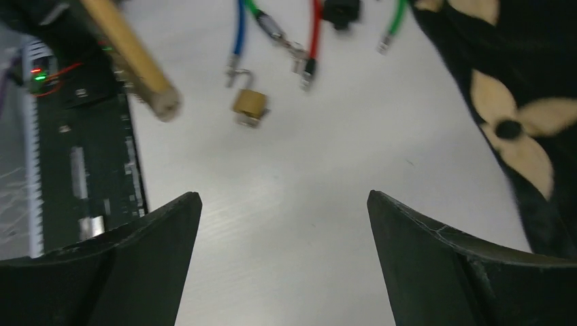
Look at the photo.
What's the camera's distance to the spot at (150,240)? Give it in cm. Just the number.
9.6
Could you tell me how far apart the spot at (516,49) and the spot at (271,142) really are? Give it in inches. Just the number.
11.1
